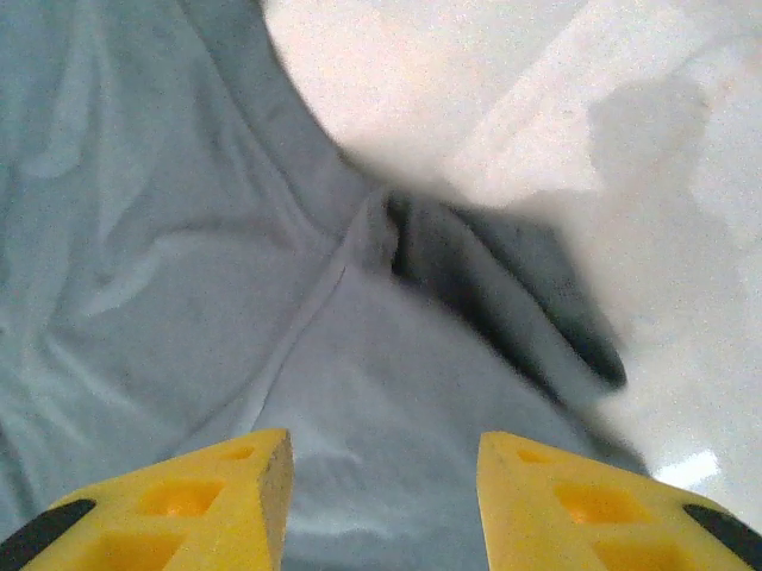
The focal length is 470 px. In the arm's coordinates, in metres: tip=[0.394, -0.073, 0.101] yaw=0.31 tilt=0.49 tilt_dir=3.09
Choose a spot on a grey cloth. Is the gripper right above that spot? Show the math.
Grey cloth: pixel (212, 282)
Going straight down, the gripper lands at: (491, 316)
Error right in the picture ≈ -0.136 m
Error up in the picture ≈ -0.007 m, ignoring height (the point only appears above the landing spot because of the viewpoint)
Picture right, in the arm's axes = (cos(yaw), sin(yaw)) = (cos(0.31), sin(0.31)) = (0.952, 0.305)
Picture up, in the arm's axes = (-sin(yaw), cos(yaw)) = (-0.305, 0.952)
Move = error right * picture right + error up * picture up = -0.136 * (0.952, 0.305) + (-0.007) * (-0.305, 0.952) = (-0.127, -0.048) m
Target = tip + move = (0.394, -0.073) + (-0.127, -0.048) = (0.267, -0.121) m
Distance to move = sqrt((-0.127)^2 + (-0.048)^2) = 0.136 m
Lined up (within 0.02 m)? 0.136 >= 0.02, so no
